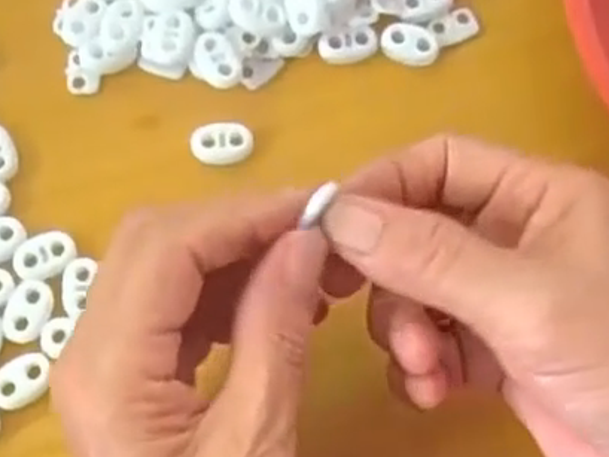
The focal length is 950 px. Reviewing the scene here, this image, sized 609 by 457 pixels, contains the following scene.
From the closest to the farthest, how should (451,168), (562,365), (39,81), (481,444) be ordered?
(562,365), (451,168), (481,444), (39,81)

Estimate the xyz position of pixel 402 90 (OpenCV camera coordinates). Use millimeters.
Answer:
(37, -53, 368)

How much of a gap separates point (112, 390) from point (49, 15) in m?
0.184

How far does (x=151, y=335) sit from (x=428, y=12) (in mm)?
194

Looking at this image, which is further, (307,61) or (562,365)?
(307,61)

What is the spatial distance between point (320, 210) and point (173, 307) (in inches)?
2.04

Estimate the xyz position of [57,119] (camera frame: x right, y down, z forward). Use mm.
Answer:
(-94, -41, 355)

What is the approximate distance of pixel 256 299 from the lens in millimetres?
255

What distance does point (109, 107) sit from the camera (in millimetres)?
359

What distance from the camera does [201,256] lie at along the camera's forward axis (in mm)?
250

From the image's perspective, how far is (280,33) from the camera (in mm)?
358

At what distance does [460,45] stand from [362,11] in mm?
40

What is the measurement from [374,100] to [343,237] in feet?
0.376

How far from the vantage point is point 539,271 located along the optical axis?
251 mm

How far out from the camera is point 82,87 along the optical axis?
1.170 feet

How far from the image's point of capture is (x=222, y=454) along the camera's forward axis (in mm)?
240

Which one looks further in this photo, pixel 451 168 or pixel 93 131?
pixel 93 131

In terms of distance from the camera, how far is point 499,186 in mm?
280

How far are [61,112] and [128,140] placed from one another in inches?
1.08

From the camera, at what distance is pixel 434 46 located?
14.50 inches

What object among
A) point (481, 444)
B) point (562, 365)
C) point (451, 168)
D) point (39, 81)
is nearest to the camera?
point (562, 365)

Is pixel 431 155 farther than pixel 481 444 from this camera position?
No

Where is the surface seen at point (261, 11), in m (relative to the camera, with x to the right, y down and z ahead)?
(-0.016, -0.080, 0.352)
